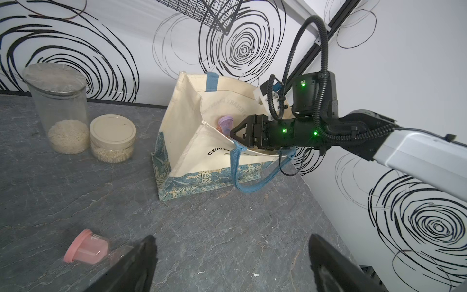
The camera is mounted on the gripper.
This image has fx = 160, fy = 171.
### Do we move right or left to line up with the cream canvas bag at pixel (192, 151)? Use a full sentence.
To bring the tool in line with the cream canvas bag at pixel (192, 151), nudge it left.

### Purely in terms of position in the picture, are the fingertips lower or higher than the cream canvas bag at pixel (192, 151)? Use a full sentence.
The fingertips are lower in the picture.

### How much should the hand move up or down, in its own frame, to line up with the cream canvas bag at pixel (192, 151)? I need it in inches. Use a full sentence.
The up/down offset of the cream canvas bag at pixel (192, 151) from the tool axis, in the end effector's frame, is 1.9 in down.

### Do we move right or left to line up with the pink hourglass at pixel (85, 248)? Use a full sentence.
To bring the tool in line with the pink hourglass at pixel (85, 248), nudge it left.

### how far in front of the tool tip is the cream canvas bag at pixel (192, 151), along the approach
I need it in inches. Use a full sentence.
Moving straight along its axis, the tool tip reaches the level of the cream canvas bag at pixel (192, 151) after 7.6 in.

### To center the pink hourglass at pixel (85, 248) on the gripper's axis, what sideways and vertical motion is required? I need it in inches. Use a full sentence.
To line the gripper up with the pink hourglass at pixel (85, 248) in its own frame, it should move 8.7 in left and 6.0 in down.

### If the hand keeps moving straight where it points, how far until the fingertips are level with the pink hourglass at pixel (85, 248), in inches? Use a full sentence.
Measured along the approach axis, the fingertips are short of the pink hourglass at pixel (85, 248) by 3.7 in.

